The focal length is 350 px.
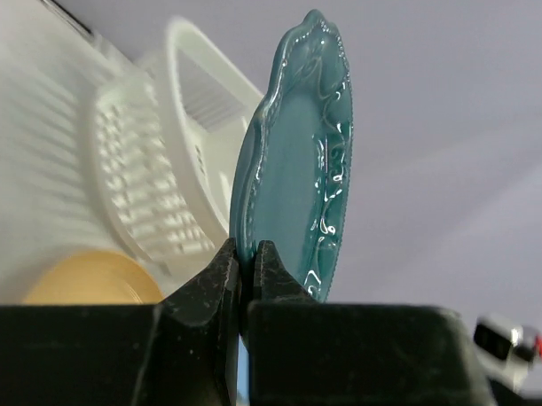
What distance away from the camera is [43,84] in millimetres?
408

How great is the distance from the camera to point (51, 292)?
0.32 metres

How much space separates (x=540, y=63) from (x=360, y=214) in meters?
0.53

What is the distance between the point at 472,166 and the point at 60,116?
960 mm

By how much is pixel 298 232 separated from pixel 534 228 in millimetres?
871

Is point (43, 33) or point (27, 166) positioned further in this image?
point (43, 33)

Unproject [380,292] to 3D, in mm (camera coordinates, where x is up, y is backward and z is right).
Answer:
(-238, -928, 291)

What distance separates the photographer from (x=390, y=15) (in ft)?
1.92

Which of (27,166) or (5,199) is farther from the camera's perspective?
(27,166)

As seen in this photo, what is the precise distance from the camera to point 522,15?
61.4 centimetres

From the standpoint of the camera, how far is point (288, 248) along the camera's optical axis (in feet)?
0.69

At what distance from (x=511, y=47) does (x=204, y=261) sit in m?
0.70

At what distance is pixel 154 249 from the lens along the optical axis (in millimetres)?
428

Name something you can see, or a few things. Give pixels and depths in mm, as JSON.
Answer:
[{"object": "white plastic bin", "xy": [174, 152], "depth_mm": 354}, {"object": "round teal plate", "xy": [298, 169], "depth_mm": 211}]

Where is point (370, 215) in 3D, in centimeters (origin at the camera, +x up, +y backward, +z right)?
(-3.8, -101.4, 28.8)

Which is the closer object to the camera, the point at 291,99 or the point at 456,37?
the point at 291,99

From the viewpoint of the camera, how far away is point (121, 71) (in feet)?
1.82

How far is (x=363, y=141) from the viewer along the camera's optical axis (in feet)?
2.97
